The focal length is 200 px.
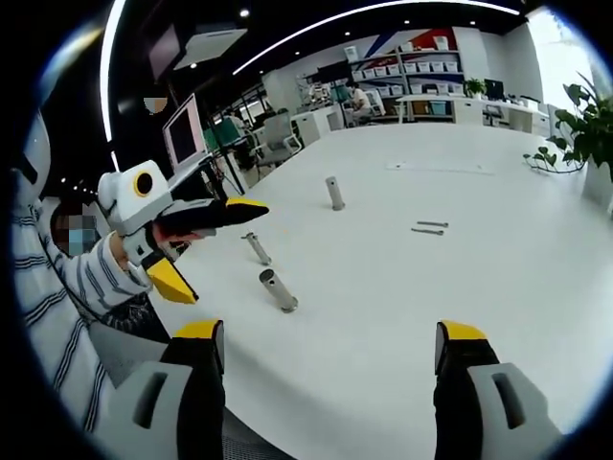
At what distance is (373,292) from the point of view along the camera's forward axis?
23.5 centimetres

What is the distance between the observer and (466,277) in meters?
0.200

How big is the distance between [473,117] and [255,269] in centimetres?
286.7

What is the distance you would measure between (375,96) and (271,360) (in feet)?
15.541

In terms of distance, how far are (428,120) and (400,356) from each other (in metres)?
4.972

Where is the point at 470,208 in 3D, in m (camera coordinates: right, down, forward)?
(0.266, -0.047, 0.286)

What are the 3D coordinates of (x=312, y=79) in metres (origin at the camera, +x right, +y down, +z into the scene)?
(-0.205, -4.248, 4.350)

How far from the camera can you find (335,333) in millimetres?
209

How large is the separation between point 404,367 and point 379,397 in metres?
0.038

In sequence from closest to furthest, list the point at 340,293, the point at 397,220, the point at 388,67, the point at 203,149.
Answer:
the point at 340,293 → the point at 397,220 → the point at 203,149 → the point at 388,67

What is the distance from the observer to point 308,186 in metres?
0.537

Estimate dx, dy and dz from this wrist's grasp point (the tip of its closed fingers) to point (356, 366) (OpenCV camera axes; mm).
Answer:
(33, 70, 45)

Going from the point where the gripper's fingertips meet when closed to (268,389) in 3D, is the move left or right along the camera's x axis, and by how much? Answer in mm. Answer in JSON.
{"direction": "left", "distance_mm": 60}

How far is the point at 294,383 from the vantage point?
0.171m

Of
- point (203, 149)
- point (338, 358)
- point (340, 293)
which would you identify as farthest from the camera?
point (203, 149)

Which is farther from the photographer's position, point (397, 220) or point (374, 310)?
point (397, 220)

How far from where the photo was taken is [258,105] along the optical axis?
4.996 meters

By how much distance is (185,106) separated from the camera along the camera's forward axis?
0.511 meters

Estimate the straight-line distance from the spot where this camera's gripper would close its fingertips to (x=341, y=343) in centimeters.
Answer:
9.2

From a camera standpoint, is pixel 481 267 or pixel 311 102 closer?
pixel 481 267

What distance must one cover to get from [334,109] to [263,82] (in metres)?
3.050

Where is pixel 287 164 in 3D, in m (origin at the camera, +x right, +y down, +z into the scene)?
(-0.130, -0.282, 0.774)

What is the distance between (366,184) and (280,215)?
0.691 ft

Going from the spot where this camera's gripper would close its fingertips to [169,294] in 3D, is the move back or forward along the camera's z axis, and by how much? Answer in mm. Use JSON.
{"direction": "back", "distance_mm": 18}

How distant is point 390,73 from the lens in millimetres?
3432

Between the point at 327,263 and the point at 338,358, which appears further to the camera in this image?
the point at 327,263

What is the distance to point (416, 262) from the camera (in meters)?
0.248
